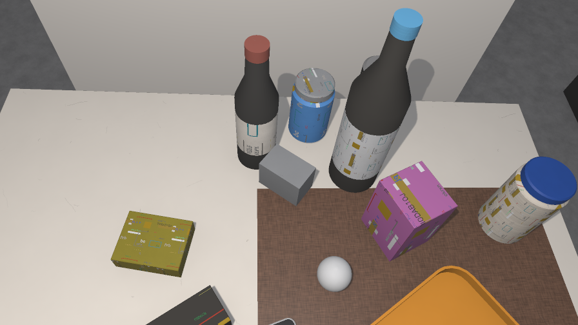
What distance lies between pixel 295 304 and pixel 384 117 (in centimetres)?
27.1

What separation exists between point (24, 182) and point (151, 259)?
0.808 feet

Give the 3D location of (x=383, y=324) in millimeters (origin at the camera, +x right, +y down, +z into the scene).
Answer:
(123, 211, 569)

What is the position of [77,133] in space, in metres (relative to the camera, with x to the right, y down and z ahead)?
(-0.340, -0.047, 0.700)

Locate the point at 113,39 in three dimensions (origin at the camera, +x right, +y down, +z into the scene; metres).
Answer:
(-0.362, -0.255, 0.900)

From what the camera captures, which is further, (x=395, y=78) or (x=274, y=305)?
(x=274, y=305)

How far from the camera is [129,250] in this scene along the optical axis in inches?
22.59

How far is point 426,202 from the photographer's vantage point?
54.1 cm

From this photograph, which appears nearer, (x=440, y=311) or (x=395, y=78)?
(x=395, y=78)

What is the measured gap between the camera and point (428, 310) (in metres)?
0.58

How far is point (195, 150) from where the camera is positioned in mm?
698

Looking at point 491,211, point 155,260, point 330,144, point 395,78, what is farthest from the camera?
point 330,144

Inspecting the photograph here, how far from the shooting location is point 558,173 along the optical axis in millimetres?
551

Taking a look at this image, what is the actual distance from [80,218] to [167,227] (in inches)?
5.32

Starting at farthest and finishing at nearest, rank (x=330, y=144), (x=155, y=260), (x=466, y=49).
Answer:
1. (x=466, y=49)
2. (x=330, y=144)
3. (x=155, y=260)

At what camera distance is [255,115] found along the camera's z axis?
22.55 inches

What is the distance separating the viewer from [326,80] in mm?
641

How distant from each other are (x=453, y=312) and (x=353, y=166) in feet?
0.77

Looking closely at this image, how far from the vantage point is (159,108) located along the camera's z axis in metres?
0.74

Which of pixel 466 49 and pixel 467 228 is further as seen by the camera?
pixel 466 49

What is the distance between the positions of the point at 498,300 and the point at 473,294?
0.115ft

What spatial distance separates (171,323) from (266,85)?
31.1 cm

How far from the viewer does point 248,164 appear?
677 millimetres
